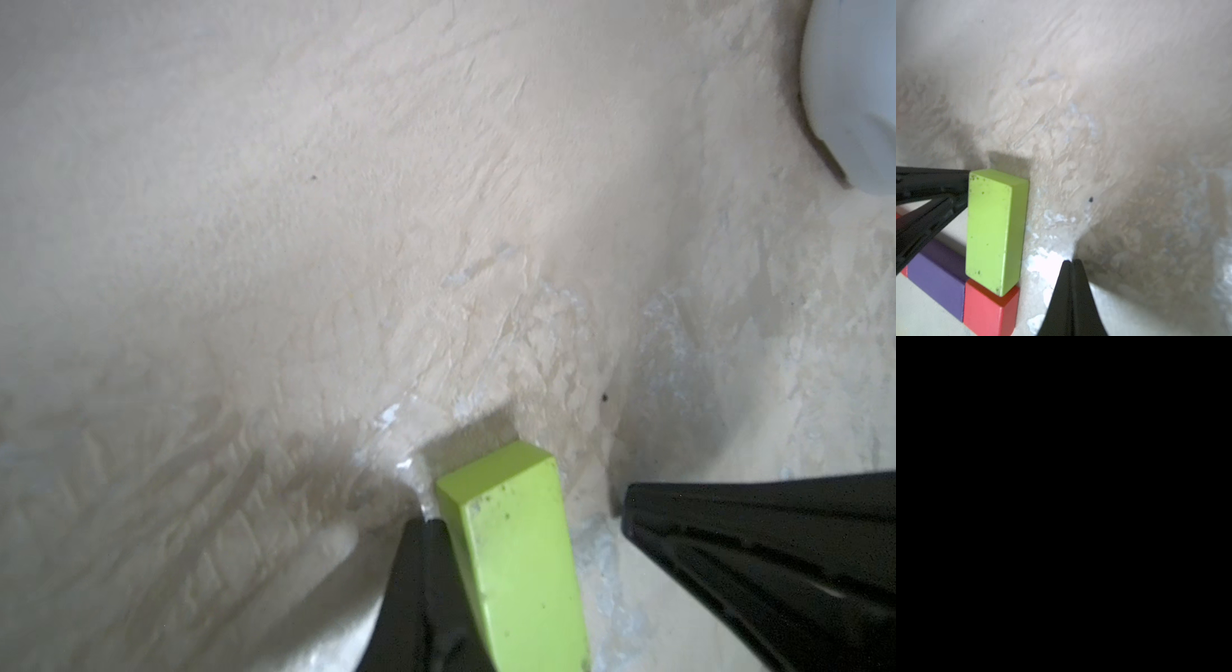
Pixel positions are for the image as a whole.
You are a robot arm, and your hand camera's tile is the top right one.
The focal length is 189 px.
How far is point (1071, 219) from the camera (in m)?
0.098
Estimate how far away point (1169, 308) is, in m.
0.083
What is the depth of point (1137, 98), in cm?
7.9
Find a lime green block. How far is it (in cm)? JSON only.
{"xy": [994, 232], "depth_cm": 10.1}
